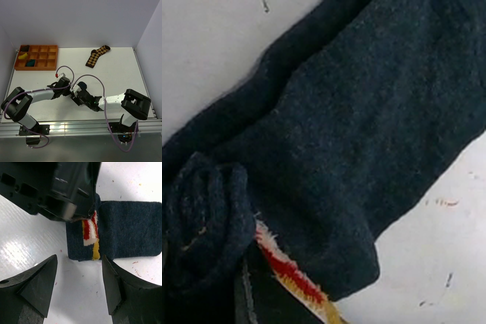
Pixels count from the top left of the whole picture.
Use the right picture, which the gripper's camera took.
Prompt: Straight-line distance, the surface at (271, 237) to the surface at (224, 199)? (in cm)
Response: 2.2 cm

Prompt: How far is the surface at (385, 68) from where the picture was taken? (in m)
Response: 0.178 m

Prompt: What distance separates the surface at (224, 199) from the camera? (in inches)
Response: 5.8 in

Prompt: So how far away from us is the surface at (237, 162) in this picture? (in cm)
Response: 15.5 cm

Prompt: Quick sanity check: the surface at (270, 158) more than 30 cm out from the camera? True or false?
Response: False

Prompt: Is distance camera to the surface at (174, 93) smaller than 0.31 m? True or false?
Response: True

